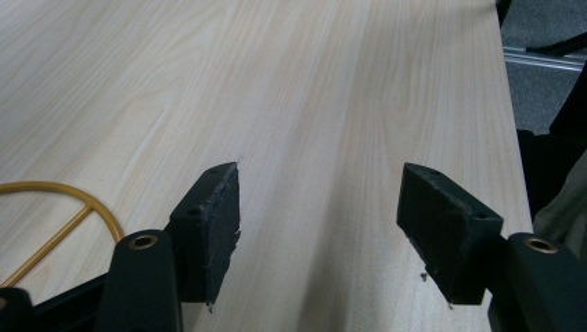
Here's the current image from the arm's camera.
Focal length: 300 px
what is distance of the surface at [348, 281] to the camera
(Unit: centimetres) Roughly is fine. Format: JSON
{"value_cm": 15}
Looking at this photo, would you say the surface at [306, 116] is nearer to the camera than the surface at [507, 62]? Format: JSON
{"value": true}
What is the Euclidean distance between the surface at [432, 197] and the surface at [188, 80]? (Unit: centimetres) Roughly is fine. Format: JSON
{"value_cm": 20}
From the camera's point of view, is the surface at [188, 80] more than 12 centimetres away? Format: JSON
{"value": true}
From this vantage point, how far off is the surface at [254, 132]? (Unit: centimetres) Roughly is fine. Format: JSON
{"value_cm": 20}
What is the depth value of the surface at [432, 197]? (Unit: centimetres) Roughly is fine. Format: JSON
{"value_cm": 9}
